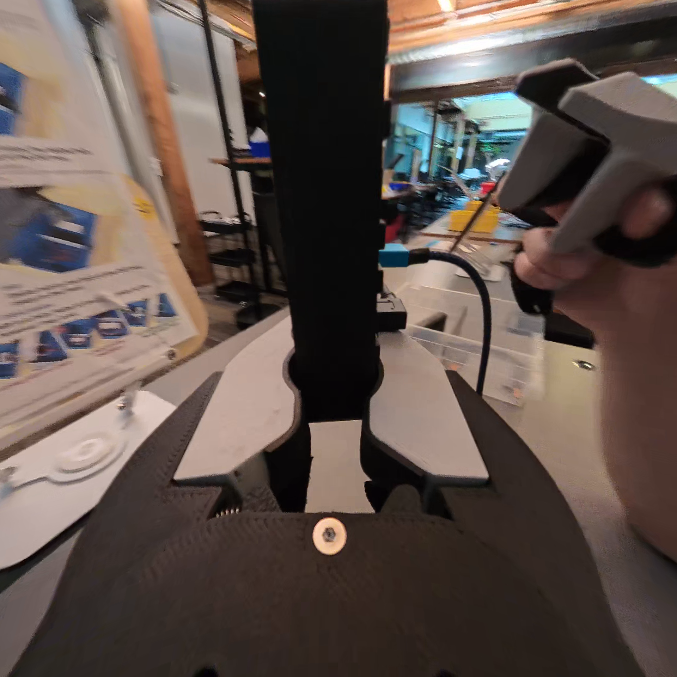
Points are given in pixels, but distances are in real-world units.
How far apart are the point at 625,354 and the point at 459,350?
272mm

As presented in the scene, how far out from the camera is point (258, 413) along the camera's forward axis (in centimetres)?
7.8

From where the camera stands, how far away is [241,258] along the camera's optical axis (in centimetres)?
244.9

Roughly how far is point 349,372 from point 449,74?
6990mm

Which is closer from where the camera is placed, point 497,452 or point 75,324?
point 497,452

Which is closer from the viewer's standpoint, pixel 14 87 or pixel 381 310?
pixel 381 310

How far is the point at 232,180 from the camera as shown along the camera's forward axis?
1751 millimetres

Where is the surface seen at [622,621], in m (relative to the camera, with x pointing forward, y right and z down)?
(0.240, 0.241, 0.240)

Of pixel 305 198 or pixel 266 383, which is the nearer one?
pixel 305 198

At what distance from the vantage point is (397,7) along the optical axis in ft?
15.047

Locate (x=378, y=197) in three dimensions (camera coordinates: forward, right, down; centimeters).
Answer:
(6.3, 0.9, -3.1)

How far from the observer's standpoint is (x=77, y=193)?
11.44 inches

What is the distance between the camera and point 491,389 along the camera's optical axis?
47.6 centimetres

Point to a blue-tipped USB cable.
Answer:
[394, 256]

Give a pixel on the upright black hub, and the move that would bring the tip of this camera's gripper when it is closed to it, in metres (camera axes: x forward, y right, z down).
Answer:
(322, 205), offset (-0.081, -0.003, -0.020)

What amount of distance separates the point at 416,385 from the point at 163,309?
363 mm

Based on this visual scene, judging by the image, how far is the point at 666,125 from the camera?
0.314 feet

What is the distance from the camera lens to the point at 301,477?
0.350m

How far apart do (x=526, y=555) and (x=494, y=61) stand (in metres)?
6.918
